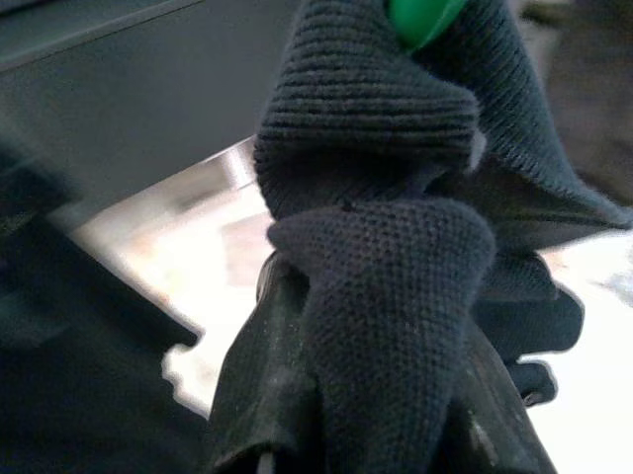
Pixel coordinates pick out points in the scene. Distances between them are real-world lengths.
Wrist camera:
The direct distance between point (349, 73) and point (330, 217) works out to 2.1 cm.
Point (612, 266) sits 95.2 cm from the camera.
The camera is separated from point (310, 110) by 6.0 cm.
